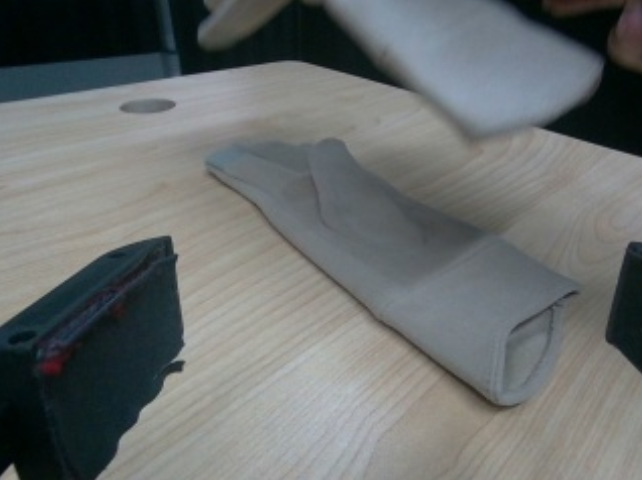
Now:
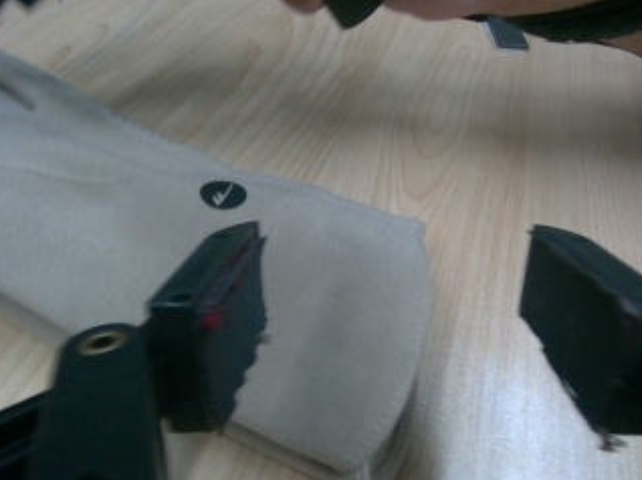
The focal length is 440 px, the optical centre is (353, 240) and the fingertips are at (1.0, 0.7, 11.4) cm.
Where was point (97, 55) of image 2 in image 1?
[369, 134]
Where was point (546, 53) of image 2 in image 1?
out of view
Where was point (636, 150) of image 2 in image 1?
out of view
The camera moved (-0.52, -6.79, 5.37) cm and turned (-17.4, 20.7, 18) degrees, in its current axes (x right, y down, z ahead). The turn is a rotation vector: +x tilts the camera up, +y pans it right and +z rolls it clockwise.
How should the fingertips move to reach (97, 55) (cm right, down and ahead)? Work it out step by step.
In image 1: (369, 134)
Lens distortion: small
With the camera's turn undone = (369, 134) rotated by (17.4, -20.7, -18) degrees = (130, -9)
Disparity in y = -9 - 55 = -64 px
Pixels from centre = -9 - 240 = -249 px
Depth = (focal length · move down - pixels from centre · move ahead) / disparity = (440 · (-6.79) - (-249) · 5.37) / (-64) = (-2987.6 - (-1337.13)) / (-64) = -1650.47 / (-64) = 25.8 cm
Right of the camera ≈ -15.2 cm
Down from the camera ≈ -11.0 cm
From the fingertips = (right, down, depth) - fingertips = (-15.2, -11.0, 25.8) - (1.0, 0.7, 11.4) = (-16.2, -11.7, 14.4) cm
Between the fingers? no
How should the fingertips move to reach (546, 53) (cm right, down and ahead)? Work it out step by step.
In image 1: out of view, so can't triangulate
Depth ≈ 28.7 cm
Right of the camera ≈ 12.7 cm
Down from the camera ≈ -12.3 cm
From the fingertips = (right, down, depth) - fingertips = (12.7, -12.3, 28.7) - (1.0, 0.7, 11.4) = (11.7, -13.0, 17.3) cm
Between the fingers? no
